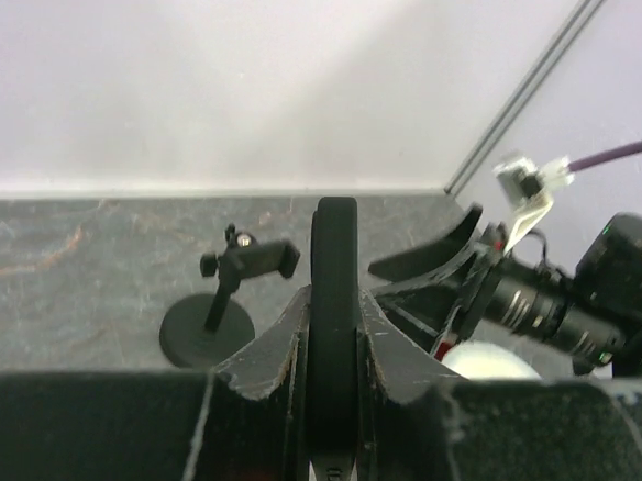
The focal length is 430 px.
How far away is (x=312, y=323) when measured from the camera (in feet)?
0.35

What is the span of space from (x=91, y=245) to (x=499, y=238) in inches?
19.48

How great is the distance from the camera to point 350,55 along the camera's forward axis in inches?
25.68

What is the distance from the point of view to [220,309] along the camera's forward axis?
19.30 inches

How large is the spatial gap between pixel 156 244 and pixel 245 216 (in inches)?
6.00

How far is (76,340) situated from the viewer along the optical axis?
18.71 inches

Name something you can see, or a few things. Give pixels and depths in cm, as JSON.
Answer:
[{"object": "stand", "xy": [209, 330], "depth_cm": 51.4}, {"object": "phone", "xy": [335, 237], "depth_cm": 12.1}]

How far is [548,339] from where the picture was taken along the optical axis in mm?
319

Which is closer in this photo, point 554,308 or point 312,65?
point 554,308

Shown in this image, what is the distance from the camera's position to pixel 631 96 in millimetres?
710

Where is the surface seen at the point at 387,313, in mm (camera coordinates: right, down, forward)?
(52, 57, 333)

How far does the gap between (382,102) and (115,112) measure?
42.3cm

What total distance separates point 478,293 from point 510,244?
44 mm

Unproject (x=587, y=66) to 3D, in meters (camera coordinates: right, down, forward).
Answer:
(0.492, -0.322, 0.767)

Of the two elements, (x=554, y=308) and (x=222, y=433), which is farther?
(x=554, y=308)

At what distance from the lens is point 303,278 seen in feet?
2.16

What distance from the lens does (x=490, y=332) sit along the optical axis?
72.5 centimetres

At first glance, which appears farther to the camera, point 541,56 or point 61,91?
point 541,56
